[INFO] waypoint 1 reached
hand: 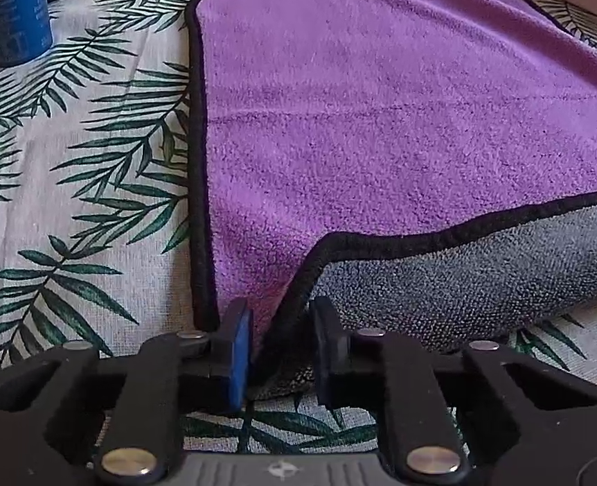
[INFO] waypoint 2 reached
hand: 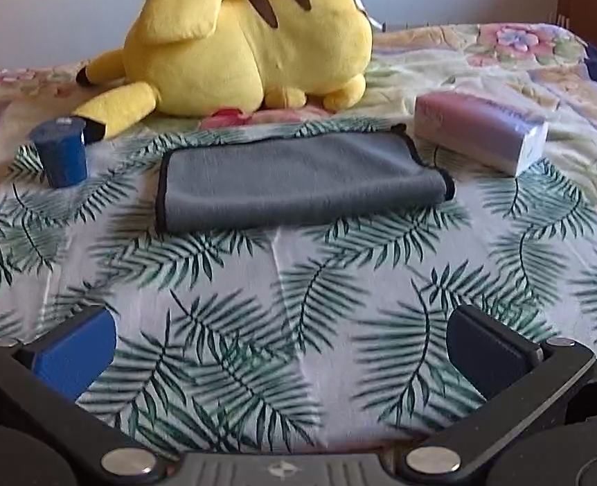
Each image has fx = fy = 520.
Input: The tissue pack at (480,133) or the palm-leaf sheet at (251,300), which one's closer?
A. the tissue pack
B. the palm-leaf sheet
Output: B
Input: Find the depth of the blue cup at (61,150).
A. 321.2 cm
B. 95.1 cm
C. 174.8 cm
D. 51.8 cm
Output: D
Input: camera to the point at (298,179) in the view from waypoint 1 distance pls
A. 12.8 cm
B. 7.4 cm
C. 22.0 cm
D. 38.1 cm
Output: C
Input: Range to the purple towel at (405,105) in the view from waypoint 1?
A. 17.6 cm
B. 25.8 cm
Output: B
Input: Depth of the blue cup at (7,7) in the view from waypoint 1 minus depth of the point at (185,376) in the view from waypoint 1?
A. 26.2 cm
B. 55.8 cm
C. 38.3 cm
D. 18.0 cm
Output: D
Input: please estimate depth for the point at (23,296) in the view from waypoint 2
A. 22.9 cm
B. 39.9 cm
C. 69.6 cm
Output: B
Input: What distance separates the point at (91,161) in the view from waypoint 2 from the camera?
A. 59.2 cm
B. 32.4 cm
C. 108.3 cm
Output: A
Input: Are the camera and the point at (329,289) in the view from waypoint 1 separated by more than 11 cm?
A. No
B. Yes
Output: B
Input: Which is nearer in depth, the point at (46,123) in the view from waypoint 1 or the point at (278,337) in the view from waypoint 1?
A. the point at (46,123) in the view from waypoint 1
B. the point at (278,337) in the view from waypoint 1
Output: B
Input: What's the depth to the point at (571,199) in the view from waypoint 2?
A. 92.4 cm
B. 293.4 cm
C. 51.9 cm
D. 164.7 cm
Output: C
